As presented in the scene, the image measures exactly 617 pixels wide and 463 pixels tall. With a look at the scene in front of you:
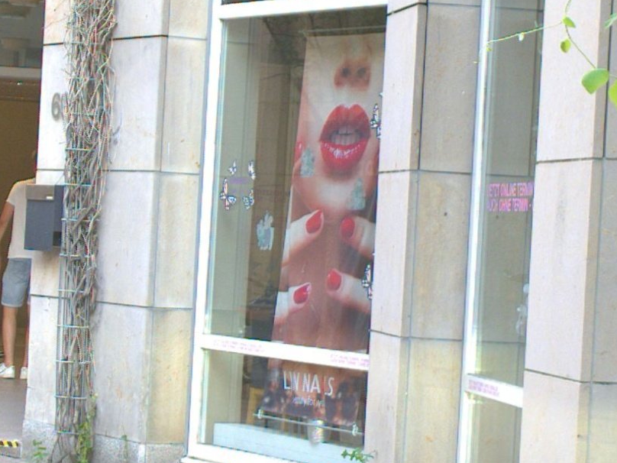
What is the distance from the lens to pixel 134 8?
48.5 ft

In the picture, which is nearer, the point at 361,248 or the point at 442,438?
the point at 442,438

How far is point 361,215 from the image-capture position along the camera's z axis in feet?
44.5

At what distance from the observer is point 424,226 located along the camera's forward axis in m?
11.8

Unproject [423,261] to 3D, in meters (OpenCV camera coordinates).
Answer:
(0.51, 0.13, 11.74)

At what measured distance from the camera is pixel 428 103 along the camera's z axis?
11.9 metres

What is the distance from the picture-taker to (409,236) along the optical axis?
12.1m

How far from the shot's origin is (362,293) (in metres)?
13.4

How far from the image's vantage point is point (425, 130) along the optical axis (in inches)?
465

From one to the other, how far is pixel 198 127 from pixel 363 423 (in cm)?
213

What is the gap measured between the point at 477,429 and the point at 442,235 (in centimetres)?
87

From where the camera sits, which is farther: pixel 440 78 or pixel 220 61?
pixel 220 61

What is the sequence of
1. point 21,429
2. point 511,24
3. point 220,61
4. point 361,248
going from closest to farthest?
1. point 511,24
2. point 361,248
3. point 220,61
4. point 21,429

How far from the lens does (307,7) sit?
13.9m

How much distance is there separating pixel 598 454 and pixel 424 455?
301 centimetres

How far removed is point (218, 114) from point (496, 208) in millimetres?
3280

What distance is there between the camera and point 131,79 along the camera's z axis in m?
14.8

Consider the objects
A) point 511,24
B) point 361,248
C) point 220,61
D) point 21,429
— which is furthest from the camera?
point 21,429

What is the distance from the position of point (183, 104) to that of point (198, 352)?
137cm

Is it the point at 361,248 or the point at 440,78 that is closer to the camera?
the point at 440,78

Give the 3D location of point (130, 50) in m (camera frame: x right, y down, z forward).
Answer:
(-1.01, -1.02, 14.82)

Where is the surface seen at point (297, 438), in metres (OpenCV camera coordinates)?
(-0.06, 1.10, 13.99)

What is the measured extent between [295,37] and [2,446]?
3.12 m
